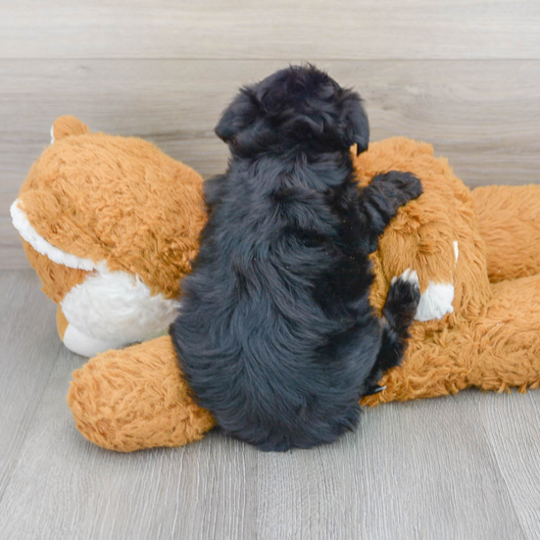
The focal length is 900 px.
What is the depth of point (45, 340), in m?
0.77
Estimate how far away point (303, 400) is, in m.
0.61
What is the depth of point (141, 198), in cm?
68.4
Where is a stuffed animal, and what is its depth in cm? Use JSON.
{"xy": [464, 264], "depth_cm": 68.1}
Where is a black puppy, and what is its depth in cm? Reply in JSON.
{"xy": [291, 270], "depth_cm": 61.2}
